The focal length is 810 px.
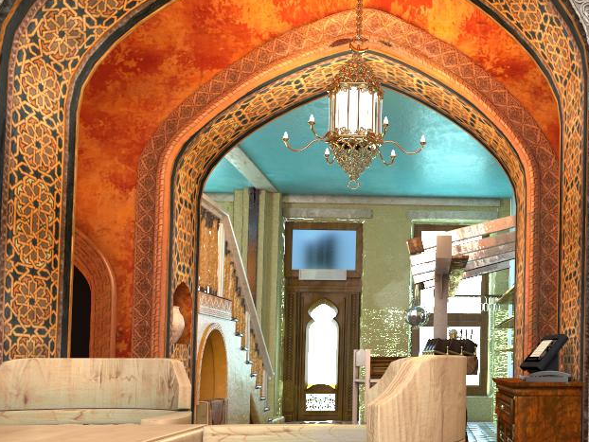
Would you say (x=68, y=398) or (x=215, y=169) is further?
(x=215, y=169)

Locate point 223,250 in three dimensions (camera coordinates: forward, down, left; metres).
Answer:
(11.09, 0.40, 0.89)

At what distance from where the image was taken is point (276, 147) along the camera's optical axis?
1303 centimetres

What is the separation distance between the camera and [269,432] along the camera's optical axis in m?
1.94

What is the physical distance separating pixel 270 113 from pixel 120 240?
86.2 inches

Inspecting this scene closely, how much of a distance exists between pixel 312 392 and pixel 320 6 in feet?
30.3

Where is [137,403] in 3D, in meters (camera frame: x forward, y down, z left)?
(2.77, 0.60, 0.49)

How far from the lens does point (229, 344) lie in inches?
434

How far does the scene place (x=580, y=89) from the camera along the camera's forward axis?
5260mm

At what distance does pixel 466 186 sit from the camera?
14972mm

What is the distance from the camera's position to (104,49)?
21.9 feet

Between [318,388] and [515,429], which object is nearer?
[515,429]

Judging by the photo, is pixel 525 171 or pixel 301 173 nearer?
pixel 525 171

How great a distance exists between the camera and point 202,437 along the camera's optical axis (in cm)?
198

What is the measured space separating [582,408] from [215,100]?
5251 mm

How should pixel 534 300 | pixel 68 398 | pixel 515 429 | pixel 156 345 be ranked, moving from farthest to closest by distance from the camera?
pixel 156 345 → pixel 534 300 → pixel 515 429 → pixel 68 398

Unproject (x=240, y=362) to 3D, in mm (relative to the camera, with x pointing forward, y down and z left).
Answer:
(11632, 1968, 724)

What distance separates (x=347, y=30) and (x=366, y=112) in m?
1.42

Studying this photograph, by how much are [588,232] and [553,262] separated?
320 cm

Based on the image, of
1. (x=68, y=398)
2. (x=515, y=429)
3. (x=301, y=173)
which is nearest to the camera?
(x=68, y=398)

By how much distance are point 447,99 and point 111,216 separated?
3.60 m

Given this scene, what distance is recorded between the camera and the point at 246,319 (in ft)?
40.8

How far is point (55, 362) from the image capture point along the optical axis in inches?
112
